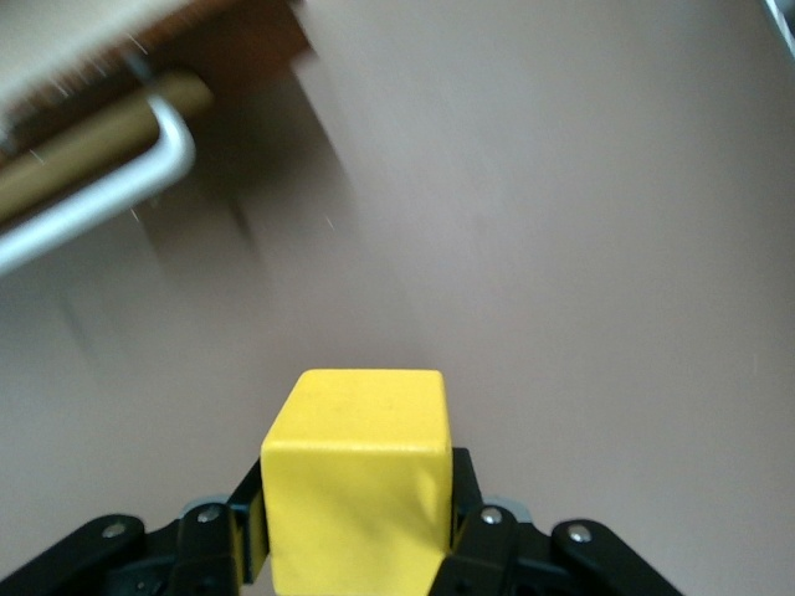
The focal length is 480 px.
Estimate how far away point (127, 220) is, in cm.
40.0
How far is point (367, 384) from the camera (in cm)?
15.1
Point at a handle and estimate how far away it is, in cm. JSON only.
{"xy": [167, 162], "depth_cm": 23.4}
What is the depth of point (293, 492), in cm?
12.0
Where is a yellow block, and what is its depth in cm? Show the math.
Location: (357, 452)
Opposite edges: (263, 483), (451, 483)
Apparent size = 451 - 263 = 188 px
Actual size ~ 4.7 cm
Depth = focal length * actual size / apparent size = 480 * 4.7 / 188 = 12.0 cm
